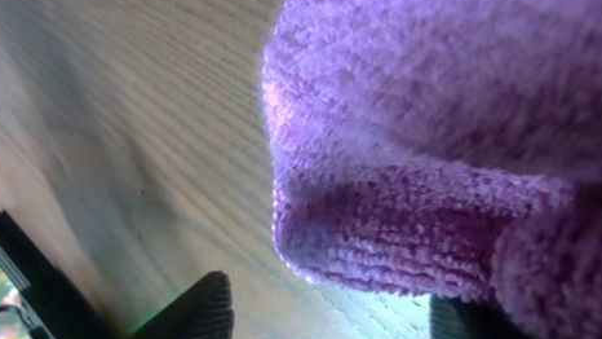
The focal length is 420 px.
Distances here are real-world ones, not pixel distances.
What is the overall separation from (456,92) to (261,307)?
0.126m

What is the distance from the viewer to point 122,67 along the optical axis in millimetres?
163

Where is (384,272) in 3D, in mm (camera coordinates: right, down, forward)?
(17, 21, 84)

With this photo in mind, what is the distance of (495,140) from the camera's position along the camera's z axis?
0.218ft

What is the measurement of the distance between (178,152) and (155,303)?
12.3 cm

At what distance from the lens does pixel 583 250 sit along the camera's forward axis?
60mm

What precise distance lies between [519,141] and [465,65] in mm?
15

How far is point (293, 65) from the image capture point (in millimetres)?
88

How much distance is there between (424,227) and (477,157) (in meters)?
0.017

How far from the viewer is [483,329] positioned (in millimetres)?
68

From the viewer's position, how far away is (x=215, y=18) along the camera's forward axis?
117 mm

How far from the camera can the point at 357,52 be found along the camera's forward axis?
76mm

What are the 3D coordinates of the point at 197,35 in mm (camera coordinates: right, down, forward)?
(-31, -40, 126)

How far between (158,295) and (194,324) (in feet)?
0.563

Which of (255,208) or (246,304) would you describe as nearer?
(255,208)

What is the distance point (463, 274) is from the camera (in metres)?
0.076

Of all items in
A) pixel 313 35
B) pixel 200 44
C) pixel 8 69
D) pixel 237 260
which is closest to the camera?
pixel 313 35

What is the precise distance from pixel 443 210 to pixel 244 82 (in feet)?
0.227

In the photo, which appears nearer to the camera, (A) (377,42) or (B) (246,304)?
(A) (377,42)

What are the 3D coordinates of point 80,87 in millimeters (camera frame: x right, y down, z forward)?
(-100, -37, 195)

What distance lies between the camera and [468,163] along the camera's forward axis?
0.233 ft

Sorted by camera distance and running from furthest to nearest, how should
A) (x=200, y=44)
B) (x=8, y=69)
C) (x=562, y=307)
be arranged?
(x=8, y=69)
(x=200, y=44)
(x=562, y=307)
